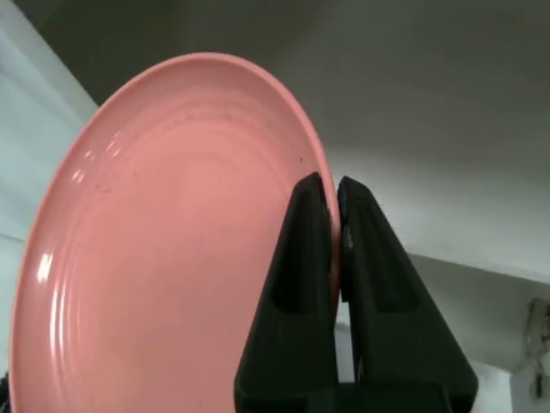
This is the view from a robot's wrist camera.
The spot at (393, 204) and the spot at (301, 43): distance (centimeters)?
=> Estimated: 22.0 centimeters.
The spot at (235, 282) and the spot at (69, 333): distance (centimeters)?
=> Estimated: 9.0 centimeters.
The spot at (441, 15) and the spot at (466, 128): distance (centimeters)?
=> Estimated: 14.7 centimeters.
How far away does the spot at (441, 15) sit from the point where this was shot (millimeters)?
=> Maybe 403 millimeters.
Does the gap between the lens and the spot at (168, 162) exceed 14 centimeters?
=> Yes.
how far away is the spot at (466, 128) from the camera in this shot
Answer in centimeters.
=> Approximately 33.5 centimeters.
